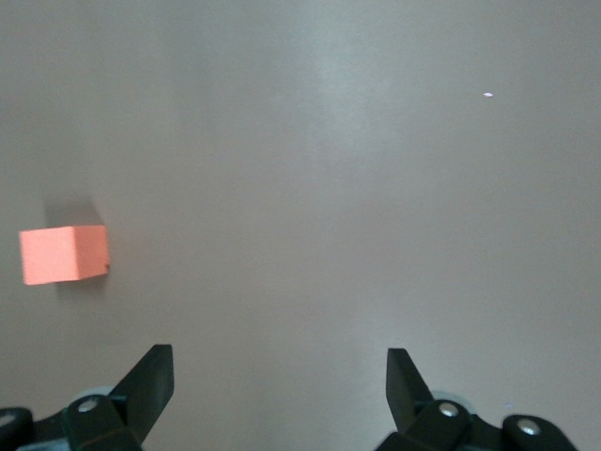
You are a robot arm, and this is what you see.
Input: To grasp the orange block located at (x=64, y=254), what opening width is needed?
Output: 6.0 cm
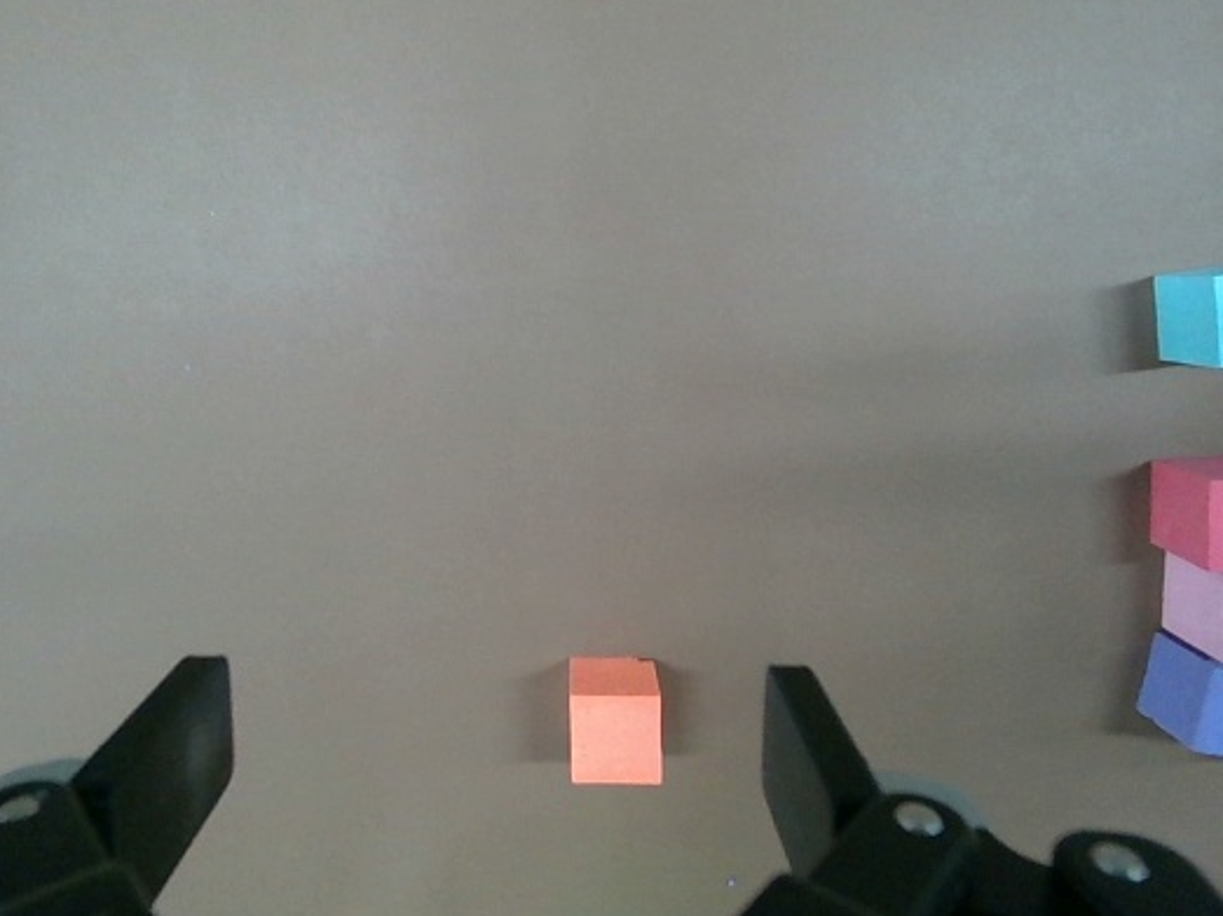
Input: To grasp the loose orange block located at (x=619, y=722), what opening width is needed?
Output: 6.1 cm
